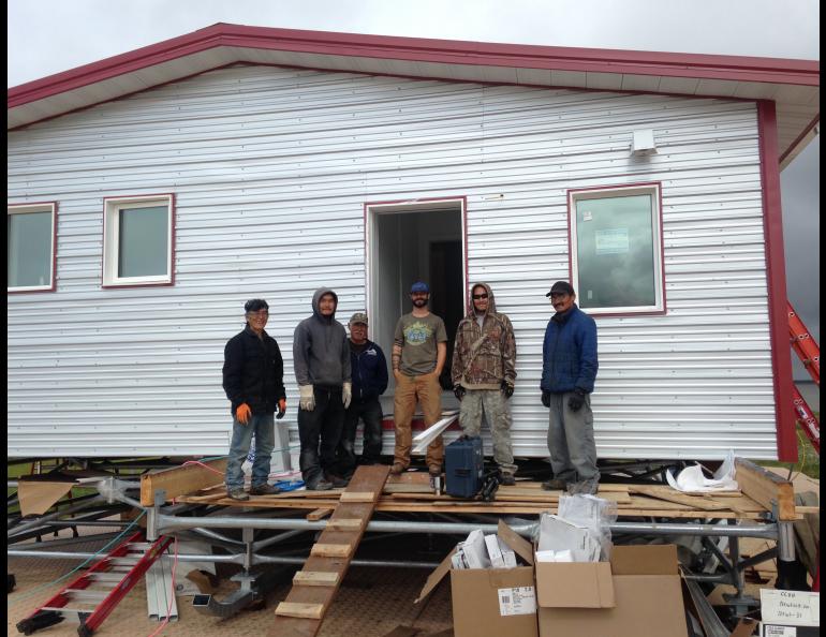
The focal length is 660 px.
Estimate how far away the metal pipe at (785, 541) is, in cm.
489.8
